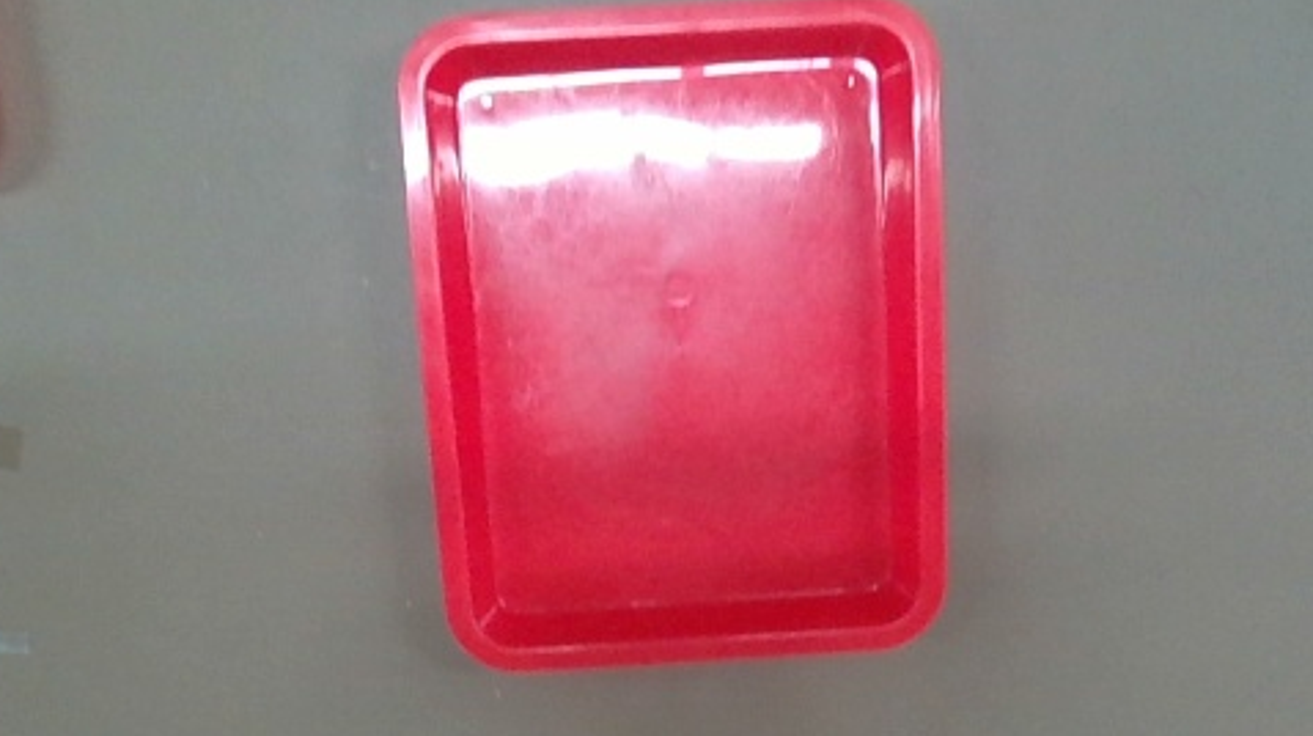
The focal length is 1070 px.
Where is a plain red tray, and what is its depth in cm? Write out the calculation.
Location: (677, 207)
Opposite edges: (665, 5), (700, 658)
Size in pixels = sqrt((700 - 665)**2 + (658 - 5)**2) = 654 px
Actual size ~ 33.0 cm
Depth = focal length * actual size / size in pixels = 1070 * 33.0 / 654 = 54.0 cm
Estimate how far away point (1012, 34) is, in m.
0.54
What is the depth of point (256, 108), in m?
0.54
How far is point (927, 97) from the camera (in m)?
0.52
